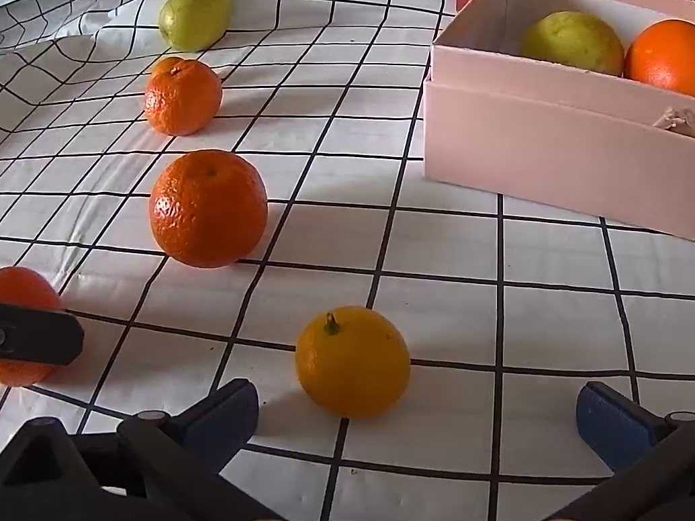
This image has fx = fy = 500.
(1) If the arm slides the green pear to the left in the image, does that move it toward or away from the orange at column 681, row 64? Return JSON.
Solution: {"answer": "away from"}
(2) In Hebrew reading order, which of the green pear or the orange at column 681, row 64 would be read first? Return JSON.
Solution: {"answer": "the orange"}
